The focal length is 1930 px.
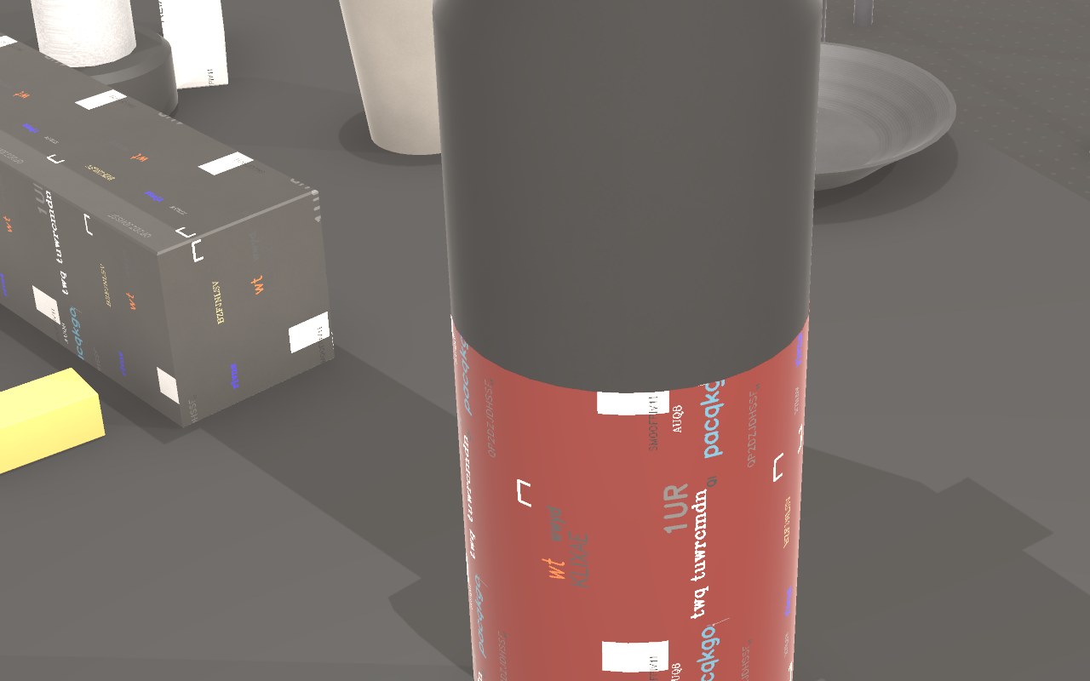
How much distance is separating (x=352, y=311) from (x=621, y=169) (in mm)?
394

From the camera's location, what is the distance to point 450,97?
0.428 meters

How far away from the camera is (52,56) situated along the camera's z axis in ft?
3.072

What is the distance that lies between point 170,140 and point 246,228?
0.264ft

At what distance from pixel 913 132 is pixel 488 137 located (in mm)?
511

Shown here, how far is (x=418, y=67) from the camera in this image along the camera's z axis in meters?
0.890

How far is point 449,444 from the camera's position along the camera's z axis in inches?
27.66

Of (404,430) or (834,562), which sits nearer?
(834,562)

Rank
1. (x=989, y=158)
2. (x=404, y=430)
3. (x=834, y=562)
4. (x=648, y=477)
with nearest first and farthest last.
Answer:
(x=648, y=477)
(x=834, y=562)
(x=404, y=430)
(x=989, y=158)

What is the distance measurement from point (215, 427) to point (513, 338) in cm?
30.1

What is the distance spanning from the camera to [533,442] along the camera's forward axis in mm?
452

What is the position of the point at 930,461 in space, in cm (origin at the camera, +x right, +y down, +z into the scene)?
(13.7, 4.3, 68.4)

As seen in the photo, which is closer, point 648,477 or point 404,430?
point 648,477

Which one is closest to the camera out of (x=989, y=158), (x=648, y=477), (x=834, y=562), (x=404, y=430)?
(x=648, y=477)

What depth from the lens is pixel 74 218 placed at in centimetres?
71.9

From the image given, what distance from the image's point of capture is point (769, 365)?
1.472 ft

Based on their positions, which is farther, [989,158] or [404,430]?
[989,158]

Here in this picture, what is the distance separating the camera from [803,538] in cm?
64.7

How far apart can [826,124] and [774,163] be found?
0.515 meters

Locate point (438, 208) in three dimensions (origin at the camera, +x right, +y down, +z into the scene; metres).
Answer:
(-0.048, -0.060, 0.870)

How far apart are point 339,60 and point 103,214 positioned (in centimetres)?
33.8

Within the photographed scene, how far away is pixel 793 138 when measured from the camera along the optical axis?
42.5 cm

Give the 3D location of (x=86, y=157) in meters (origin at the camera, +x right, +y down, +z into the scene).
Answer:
(-0.179, -0.071, 0.752)
